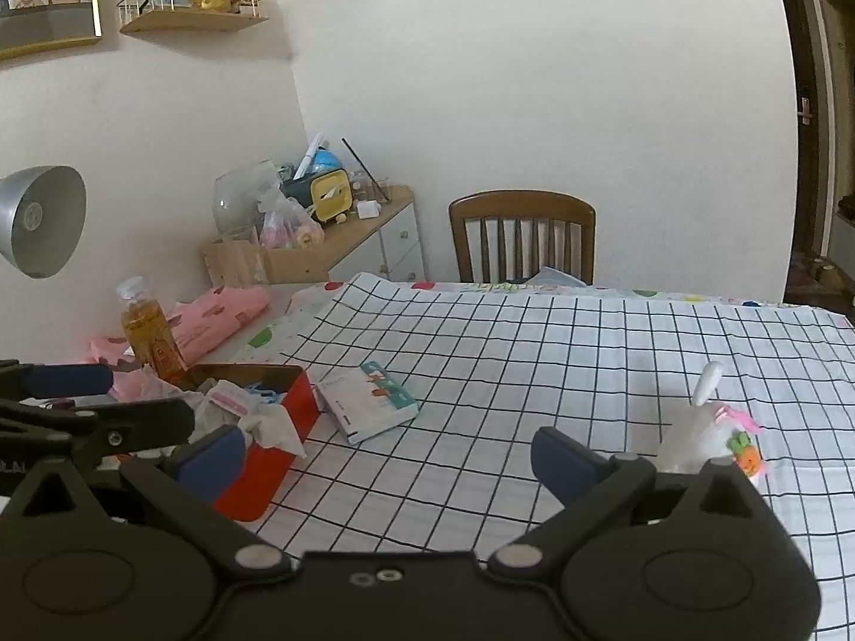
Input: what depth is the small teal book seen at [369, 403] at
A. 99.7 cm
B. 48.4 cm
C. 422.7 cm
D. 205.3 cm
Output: B.
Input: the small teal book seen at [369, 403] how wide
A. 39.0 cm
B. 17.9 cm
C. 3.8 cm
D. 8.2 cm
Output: D.
